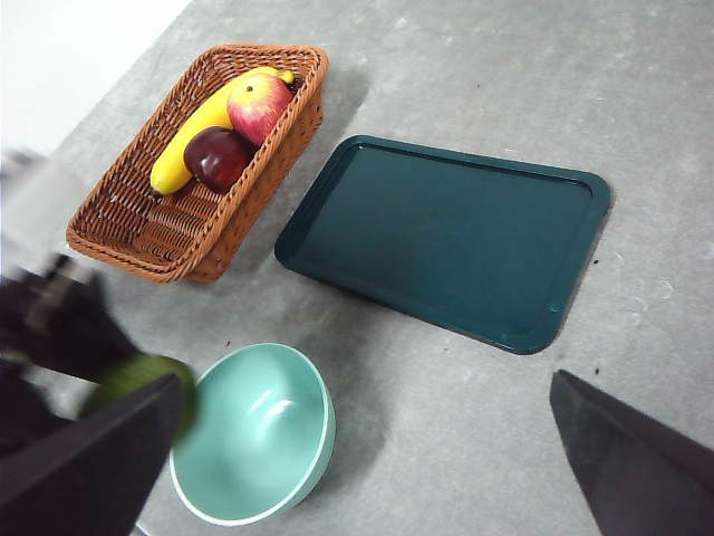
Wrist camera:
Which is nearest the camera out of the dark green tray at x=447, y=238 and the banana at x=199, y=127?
dark green tray
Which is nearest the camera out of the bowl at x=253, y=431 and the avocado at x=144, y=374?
avocado
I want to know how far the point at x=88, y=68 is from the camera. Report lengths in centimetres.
76.1
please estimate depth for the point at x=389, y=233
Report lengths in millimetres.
450
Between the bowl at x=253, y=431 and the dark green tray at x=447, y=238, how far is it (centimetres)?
22.0
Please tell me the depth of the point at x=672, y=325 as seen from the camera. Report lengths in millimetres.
335
